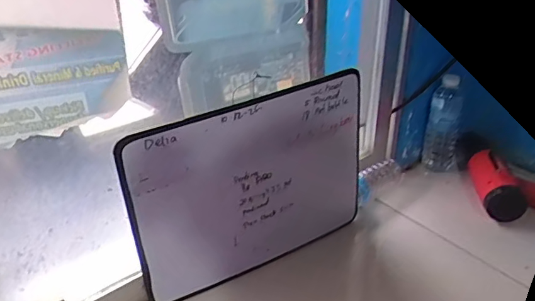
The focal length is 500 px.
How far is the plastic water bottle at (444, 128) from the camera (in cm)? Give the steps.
Endpoints: (449, 73), (438, 171)
Real size ≈ 20.4 cm
Apparent size = √((449 - 438)² + (171 - 73)²) = 99 px
Depth = focal length · real size / apparent size = 500 · 20.4 / 99 = 103.0 cm
